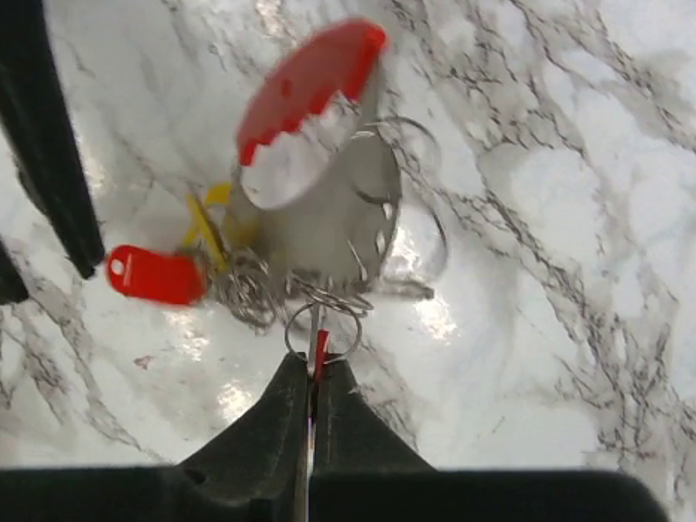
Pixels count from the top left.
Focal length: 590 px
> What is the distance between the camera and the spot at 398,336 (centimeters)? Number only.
30.4
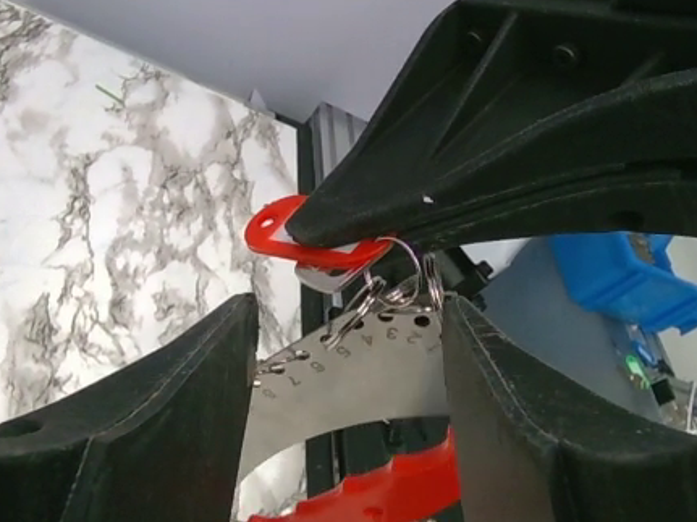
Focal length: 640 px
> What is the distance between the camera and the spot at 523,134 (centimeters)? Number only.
13.5
